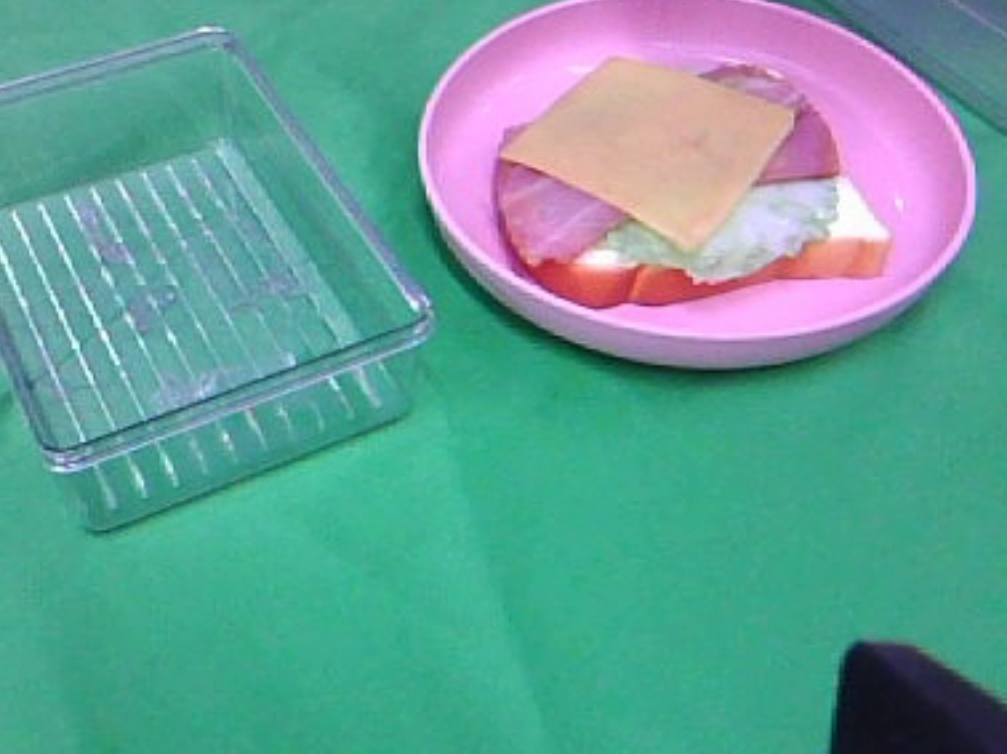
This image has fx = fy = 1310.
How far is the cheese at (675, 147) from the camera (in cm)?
53.6
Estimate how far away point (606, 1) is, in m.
0.572
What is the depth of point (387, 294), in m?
0.450
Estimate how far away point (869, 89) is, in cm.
54.5
